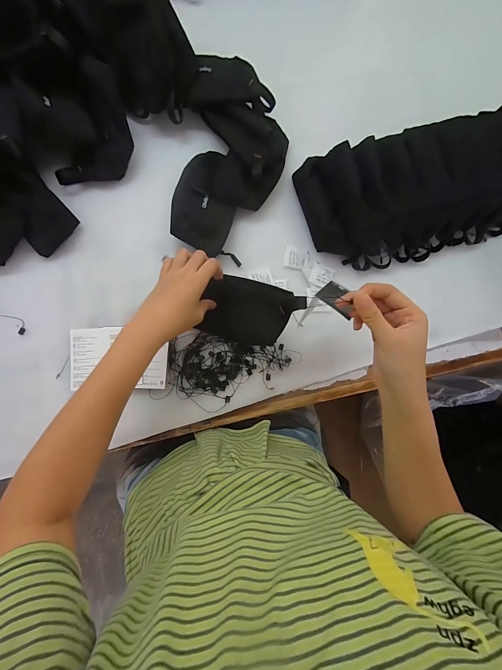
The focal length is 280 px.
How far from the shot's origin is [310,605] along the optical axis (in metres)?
0.207

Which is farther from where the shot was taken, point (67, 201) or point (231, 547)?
point (67, 201)

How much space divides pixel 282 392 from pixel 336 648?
0.295 m

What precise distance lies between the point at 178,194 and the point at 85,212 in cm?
16.0

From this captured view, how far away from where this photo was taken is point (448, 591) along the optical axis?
21.6cm

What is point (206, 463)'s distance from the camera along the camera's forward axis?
1.208 ft

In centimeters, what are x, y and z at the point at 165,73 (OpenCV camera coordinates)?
(-13.8, -42.4, 45.6)

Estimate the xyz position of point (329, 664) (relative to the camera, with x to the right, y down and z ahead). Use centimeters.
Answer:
(4.9, 20.6, 17.6)

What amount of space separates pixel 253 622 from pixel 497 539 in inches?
10.07

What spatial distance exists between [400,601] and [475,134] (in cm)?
64.4

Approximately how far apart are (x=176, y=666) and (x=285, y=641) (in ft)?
0.230

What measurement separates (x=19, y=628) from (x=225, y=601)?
0.442 ft

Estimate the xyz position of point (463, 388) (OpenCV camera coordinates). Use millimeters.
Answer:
(506, 126, 667)

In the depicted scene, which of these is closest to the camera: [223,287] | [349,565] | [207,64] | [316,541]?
[349,565]

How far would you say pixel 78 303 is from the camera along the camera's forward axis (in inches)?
17.47

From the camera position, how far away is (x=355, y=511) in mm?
291

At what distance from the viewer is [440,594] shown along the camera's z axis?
212 millimetres

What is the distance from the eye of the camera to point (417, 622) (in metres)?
0.189

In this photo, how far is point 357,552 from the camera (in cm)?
23.9

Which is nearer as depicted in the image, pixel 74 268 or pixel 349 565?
pixel 349 565

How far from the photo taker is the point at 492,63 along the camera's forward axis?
0.524 m

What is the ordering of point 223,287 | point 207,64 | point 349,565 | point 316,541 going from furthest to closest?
point 207,64, point 223,287, point 316,541, point 349,565

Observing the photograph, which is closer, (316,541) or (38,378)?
(316,541)
